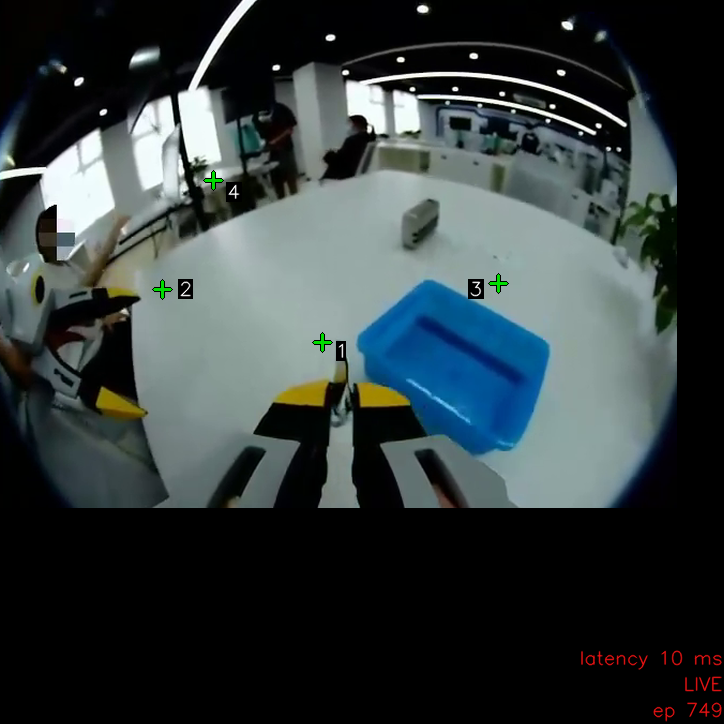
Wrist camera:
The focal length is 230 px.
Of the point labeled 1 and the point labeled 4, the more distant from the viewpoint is the point labeled 4.
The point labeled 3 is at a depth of 30 centimeters.
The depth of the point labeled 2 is 37 centimeters.
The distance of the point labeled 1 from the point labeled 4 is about 209 centimeters.
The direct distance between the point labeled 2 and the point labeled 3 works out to 64 centimeters.
